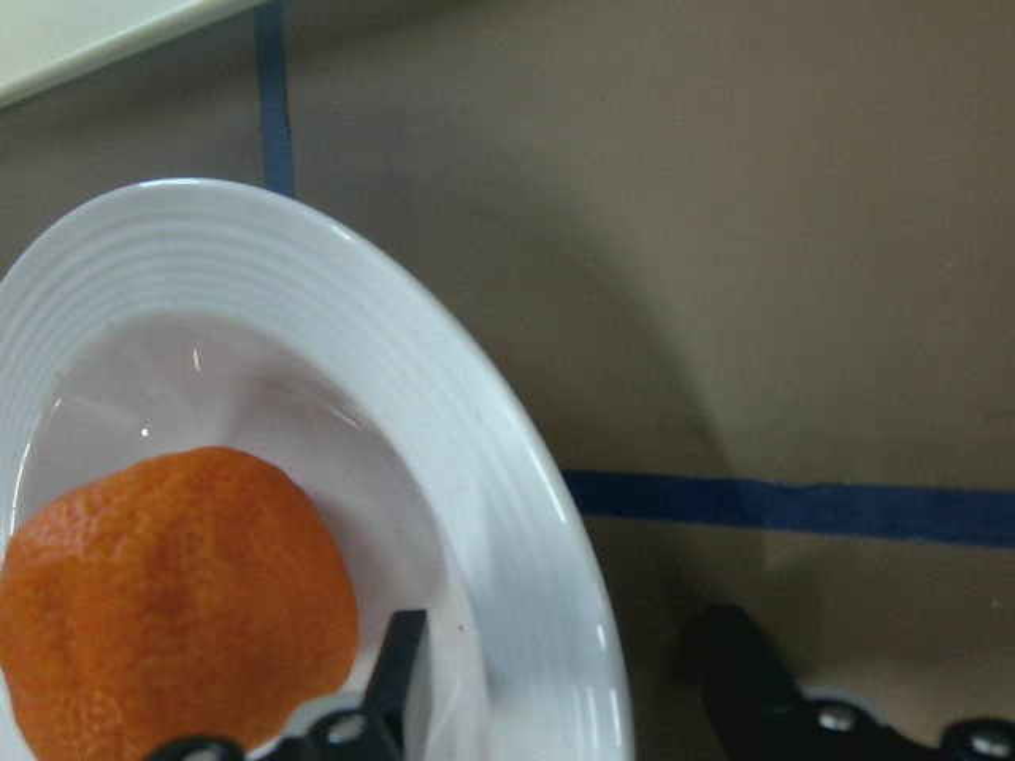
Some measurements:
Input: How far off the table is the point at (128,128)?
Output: 0.0cm.
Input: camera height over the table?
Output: 14.7cm.
